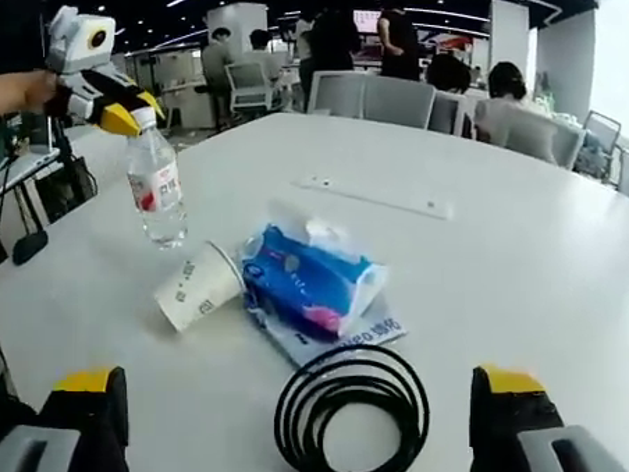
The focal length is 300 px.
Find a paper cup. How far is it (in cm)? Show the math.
Location: (206, 280)
Edges: (183, 264), (214, 311)
Size in pixels = √((214 − 183)² + (311 − 264)²) = 56 px
Real size ≈ 5.6 cm
Distance from the camera = focal length × real size ÷ size in pixels = 300 × 5.6 ÷ 56 = 30.0 cm
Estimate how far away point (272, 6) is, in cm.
386.3
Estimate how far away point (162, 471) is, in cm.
16.9
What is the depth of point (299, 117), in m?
1.105
